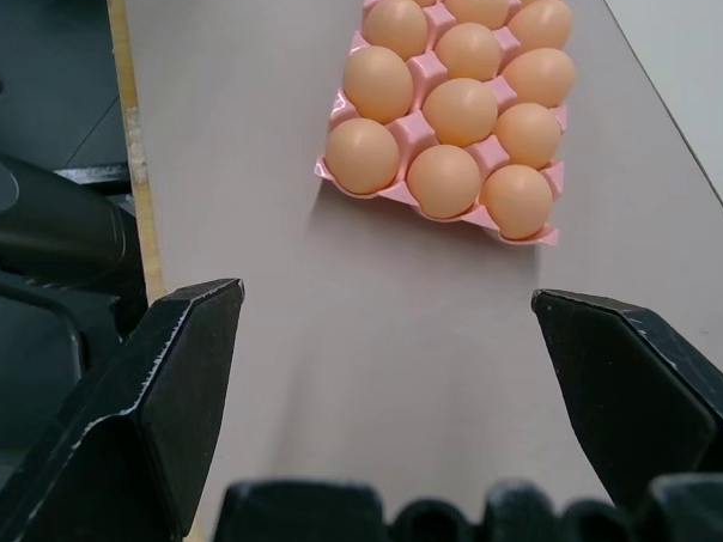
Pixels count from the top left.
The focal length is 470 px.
What's the distance to the spot at pixel column 431, row 135 from the camera position?
A) 543 mm B) 263 mm C) 2317 mm D) 1122 mm
B
What's the depth of the spot at pixel column 382, row 113 in this frame?
A) 264 mm B) 127 mm
A
Can you measure the spot at pixel column 160, row 224 to the spot at pixel column 431, row 135?
A) 29 mm B) 88 mm C) 152 mm D) 51 mm
C
how far away is the spot at pixel column 257, row 7 from the spot at pixel column 250, row 18
Answer in mm.
12 mm
Between the spot at pixel column 160, row 224 and the spot at pixel column 260, row 44, what's closest to the camera?
A) the spot at pixel column 160, row 224 B) the spot at pixel column 260, row 44
A
